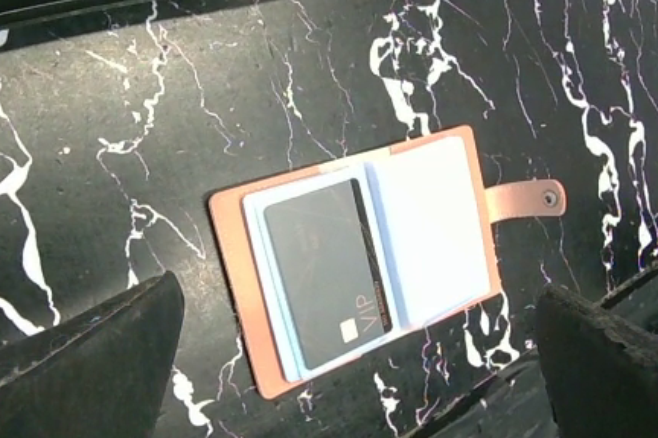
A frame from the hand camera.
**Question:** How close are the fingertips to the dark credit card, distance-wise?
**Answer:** About 14.9 centimeters

